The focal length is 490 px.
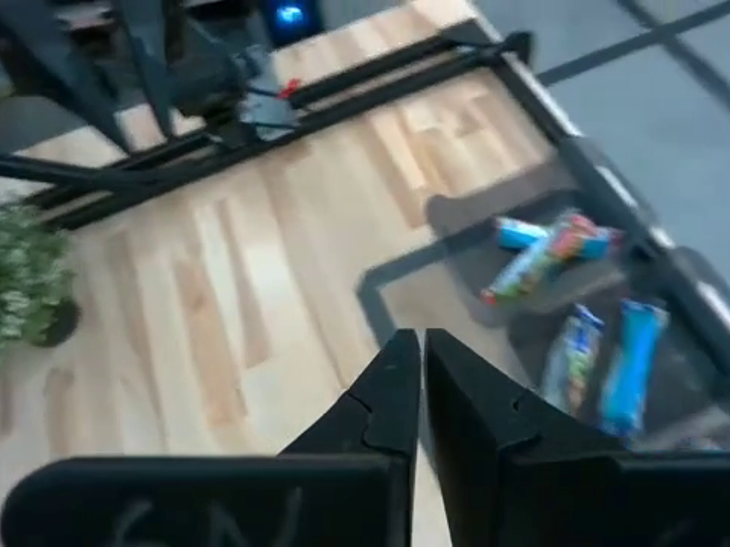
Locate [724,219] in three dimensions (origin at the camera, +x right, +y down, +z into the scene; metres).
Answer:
(1.058, -0.159, 1.403)

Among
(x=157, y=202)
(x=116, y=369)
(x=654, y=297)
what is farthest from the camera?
(x=157, y=202)

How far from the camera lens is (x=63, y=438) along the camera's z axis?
1.757ft

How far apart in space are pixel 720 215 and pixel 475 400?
5.593 feet

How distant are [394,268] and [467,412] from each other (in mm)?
493

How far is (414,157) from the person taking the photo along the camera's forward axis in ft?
2.078

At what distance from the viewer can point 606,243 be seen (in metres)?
0.508

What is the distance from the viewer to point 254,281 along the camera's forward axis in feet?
1.926

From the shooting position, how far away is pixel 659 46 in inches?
68.79

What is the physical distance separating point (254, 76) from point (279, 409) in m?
0.415

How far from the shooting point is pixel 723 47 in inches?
67.05

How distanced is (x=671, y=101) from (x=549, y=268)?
152.9 cm

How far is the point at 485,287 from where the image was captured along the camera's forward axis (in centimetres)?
53.3

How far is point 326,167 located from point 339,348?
248 millimetres

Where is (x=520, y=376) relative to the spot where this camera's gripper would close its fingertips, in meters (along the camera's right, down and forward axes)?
(0.140, 0.084, 0.378)

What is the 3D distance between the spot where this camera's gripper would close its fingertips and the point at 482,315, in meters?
0.428

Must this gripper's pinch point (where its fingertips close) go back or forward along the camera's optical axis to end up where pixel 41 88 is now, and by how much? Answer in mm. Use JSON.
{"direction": "forward", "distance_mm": 136}

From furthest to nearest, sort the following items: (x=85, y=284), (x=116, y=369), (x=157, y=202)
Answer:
(x=157, y=202), (x=85, y=284), (x=116, y=369)

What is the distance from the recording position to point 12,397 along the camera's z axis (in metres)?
0.567

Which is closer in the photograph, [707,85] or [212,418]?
[212,418]

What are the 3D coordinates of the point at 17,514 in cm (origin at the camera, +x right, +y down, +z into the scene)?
(-2.4, 1.7, 3.5)

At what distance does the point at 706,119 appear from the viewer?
1.574 metres

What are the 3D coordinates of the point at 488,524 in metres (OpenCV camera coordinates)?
(0.017, 0.034, 0.066)

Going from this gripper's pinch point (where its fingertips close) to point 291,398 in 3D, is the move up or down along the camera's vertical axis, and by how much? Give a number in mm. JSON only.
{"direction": "down", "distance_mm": 112}

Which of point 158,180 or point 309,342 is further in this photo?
point 158,180

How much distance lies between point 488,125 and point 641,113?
4.261ft
